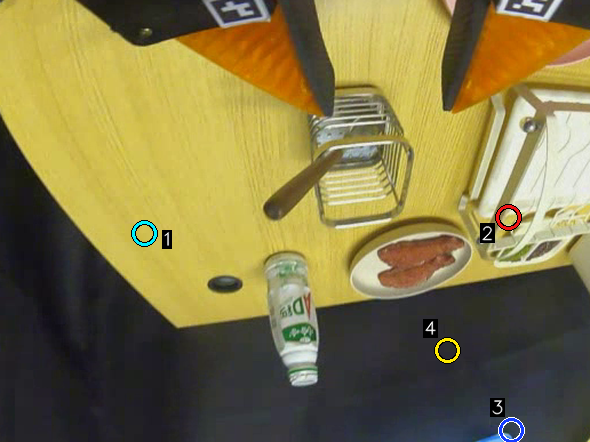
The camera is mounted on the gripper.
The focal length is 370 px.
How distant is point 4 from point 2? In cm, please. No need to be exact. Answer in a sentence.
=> Between point 2 and point 4, the distance is 35 cm.
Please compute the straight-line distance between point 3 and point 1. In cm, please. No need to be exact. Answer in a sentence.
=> As the crow flies, point 3 to point 1 is 76 cm.
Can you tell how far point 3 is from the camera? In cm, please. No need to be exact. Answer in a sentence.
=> The depth at point 3 is 54 cm.
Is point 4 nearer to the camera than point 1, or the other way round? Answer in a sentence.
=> Between point 4 and point 1, the nearer to the camera turns out to be point 1.
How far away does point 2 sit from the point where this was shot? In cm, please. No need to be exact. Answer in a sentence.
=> The estimated depth of point 2 from the camera is 51 cm.
